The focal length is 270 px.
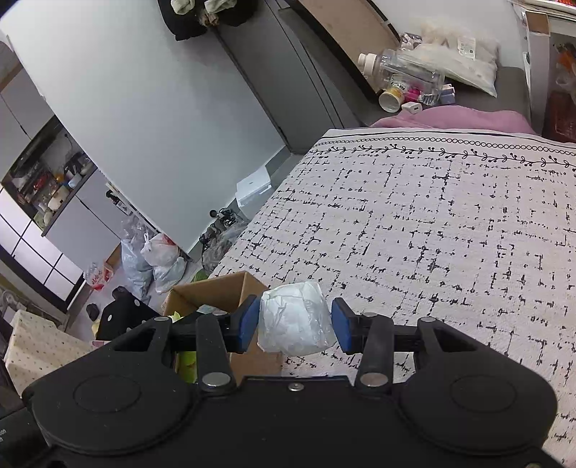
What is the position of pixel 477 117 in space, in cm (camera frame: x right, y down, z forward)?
(37.9, -25.2, 42.5)

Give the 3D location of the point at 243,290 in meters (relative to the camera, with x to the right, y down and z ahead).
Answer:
(-0.059, 0.059, 0.295)

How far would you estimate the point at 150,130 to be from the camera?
1113mm

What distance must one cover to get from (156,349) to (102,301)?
2.410m

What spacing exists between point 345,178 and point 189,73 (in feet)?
3.939

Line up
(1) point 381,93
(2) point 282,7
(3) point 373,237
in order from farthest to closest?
(2) point 282,7 → (1) point 381,93 → (3) point 373,237

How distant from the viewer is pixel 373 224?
1.269 feet

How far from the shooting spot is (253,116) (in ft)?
4.834

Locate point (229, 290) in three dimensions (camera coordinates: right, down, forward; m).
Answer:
(-0.089, 0.070, 0.346)

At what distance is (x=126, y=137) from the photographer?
3.416ft

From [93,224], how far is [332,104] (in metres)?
2.186

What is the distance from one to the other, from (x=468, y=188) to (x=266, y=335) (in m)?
0.352

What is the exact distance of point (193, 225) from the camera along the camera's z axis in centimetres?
140.5

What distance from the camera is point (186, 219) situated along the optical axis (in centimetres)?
136.8

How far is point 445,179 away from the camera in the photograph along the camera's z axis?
1.179ft

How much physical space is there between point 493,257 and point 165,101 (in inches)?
56.28

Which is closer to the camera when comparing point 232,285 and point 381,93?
point 232,285

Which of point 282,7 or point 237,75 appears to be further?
point 237,75

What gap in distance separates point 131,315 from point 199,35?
1.469m

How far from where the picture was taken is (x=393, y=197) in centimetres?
39.3

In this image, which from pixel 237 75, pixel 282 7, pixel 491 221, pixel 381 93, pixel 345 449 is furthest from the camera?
pixel 237 75

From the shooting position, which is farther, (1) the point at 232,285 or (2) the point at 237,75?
(2) the point at 237,75

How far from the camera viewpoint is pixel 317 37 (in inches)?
22.06
